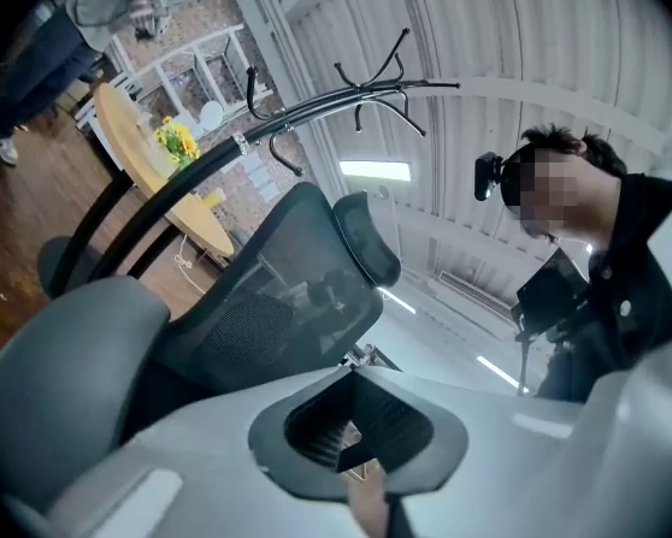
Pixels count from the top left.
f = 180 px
<question>From the viewpoint of this shot, is pixel (x=475, y=275) under 0.9 meters away? Yes or no?</question>
<answer>no</answer>
<question>For the log: distance between pixel (x=308, y=149) and pixel (x=401, y=293)?</question>
<answer>It comes to 3.22 meters.</answer>
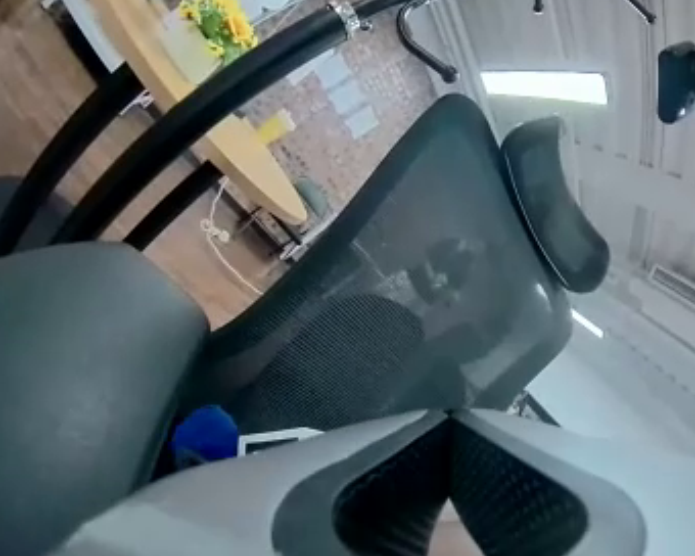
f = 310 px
<question>From the viewpoint of this shot, is pixel (x=348, y=303) under 0.43 meters away? Yes or no?</question>
<answer>yes</answer>
<question>For the log: distance between pixel (x=362, y=197) and pixel (x=348, y=303)?</question>
<answer>It comes to 0.12 meters.</answer>
